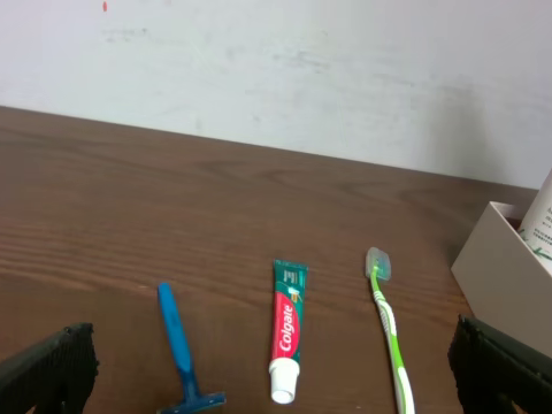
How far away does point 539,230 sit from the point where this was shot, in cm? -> 33.0
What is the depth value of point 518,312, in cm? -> 31.1
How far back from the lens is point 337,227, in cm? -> 45.5
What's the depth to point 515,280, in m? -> 0.319
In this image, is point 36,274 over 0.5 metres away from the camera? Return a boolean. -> False
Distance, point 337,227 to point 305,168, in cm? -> 14.9
